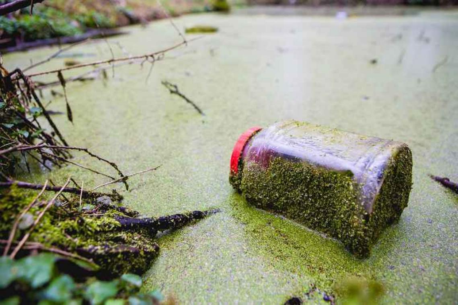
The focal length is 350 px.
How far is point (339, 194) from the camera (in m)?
0.317
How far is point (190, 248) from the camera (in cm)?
34.2
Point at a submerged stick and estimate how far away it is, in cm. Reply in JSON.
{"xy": [163, 220], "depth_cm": 35.3}
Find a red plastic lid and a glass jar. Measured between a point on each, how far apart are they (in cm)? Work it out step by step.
Red plastic lid: at (240, 148), depth ~ 38.6 cm
Glass jar: at (324, 179), depth ~ 32.5 cm
Offset in the image plane ~ 8.0 cm
Depth offset = 38.6 - 32.5 = 6.1 cm
Distance = sqrt(offset in the image plane**2 + depth offset**2) = sqrt(8.0**2 + 6.1**2) = 10.1 cm
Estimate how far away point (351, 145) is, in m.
0.333
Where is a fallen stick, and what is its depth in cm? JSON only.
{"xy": [38, 220], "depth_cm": 26.8}
